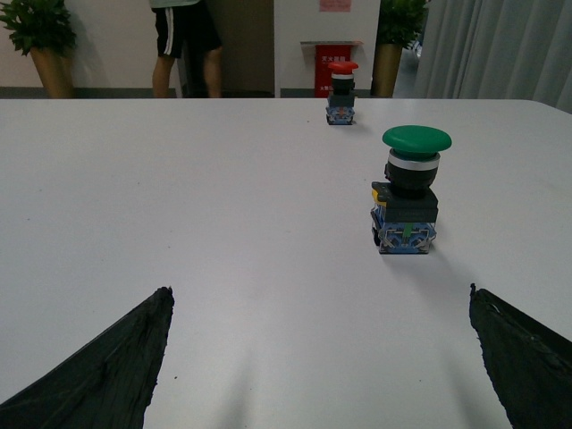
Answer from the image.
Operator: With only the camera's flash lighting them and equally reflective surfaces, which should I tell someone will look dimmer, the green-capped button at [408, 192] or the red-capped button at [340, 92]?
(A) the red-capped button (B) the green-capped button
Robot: A
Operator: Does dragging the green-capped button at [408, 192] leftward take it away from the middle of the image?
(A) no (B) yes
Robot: A
